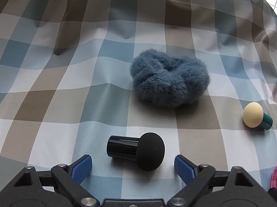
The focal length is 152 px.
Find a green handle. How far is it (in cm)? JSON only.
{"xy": [253, 117], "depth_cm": 16.8}
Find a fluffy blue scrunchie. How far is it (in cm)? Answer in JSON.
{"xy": [169, 81], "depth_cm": 17.2}
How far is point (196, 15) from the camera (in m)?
0.26
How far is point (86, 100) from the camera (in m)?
0.20
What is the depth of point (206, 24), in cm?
27.0
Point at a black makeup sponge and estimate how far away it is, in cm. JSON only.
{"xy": [150, 151], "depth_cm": 13.6}
